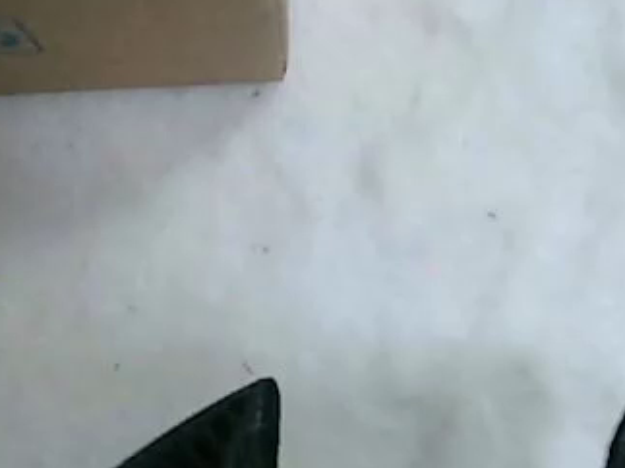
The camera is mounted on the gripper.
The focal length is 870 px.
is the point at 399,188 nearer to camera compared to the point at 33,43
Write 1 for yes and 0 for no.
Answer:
0
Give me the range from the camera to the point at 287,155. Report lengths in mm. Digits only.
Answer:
172
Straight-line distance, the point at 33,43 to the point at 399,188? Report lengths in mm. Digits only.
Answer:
70
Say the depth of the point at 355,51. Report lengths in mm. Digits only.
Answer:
177
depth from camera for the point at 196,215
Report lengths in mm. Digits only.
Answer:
170
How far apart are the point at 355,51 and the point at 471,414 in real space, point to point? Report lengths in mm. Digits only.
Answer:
75
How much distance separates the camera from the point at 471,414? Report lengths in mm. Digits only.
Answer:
162
